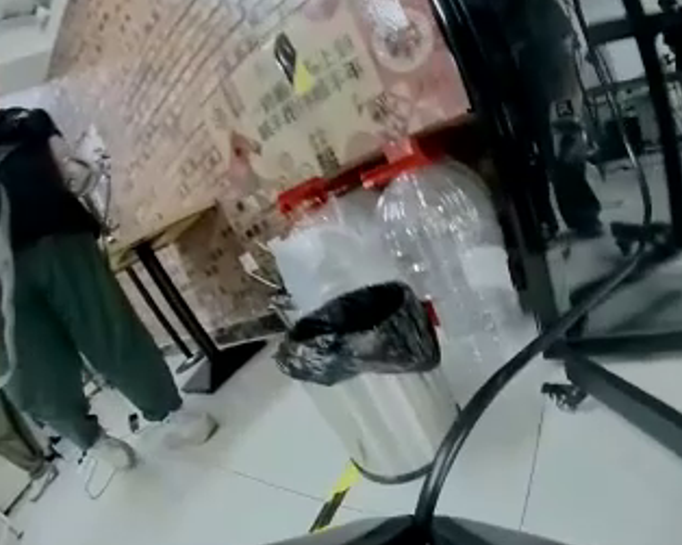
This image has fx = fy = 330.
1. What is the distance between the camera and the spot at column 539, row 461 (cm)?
38.0cm
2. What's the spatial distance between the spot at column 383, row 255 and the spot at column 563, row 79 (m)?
0.419m
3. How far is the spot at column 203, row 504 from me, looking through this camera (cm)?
70.2cm
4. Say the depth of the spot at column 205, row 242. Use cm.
172.3cm
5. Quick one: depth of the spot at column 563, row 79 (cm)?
37.6cm
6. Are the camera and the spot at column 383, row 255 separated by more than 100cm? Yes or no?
no
